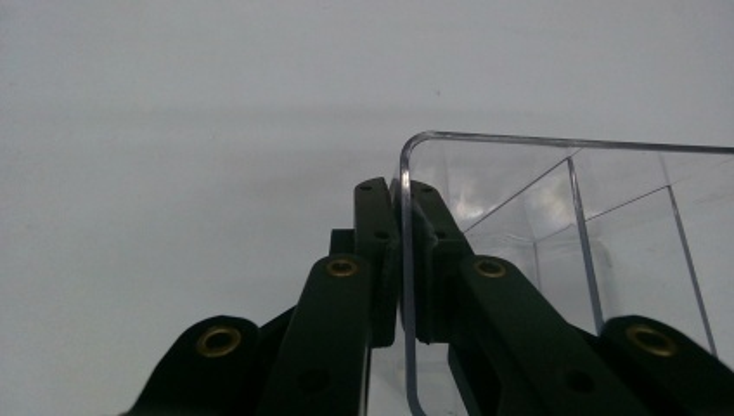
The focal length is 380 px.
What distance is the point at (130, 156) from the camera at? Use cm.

Approximately 18.0 cm

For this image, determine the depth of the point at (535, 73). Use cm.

Approximately 22.6 cm

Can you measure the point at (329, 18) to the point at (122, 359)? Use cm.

Approximately 20.2 cm

